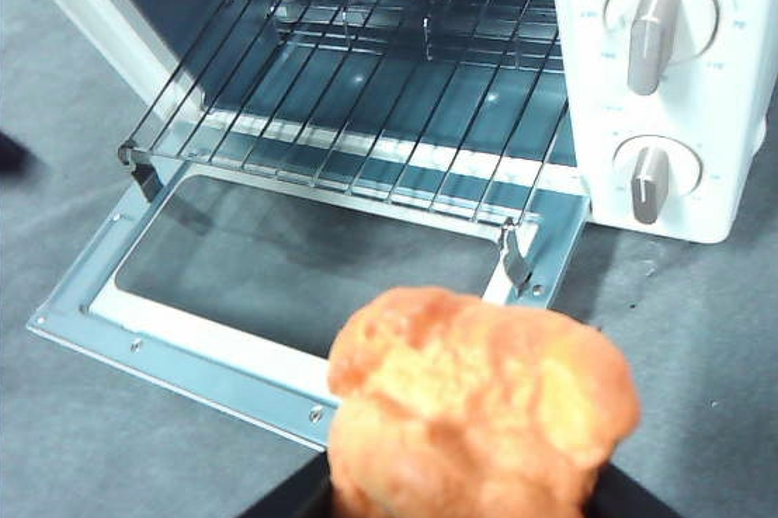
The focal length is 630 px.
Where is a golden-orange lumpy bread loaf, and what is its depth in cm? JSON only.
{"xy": [480, 437], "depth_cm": 9.6}
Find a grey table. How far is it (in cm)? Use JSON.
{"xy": [754, 393], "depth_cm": 29.3}
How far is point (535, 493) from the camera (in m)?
0.094
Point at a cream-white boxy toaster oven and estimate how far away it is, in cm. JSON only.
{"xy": [711, 127], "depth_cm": 24.2}
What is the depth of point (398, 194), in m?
0.382
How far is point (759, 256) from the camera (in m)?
0.325
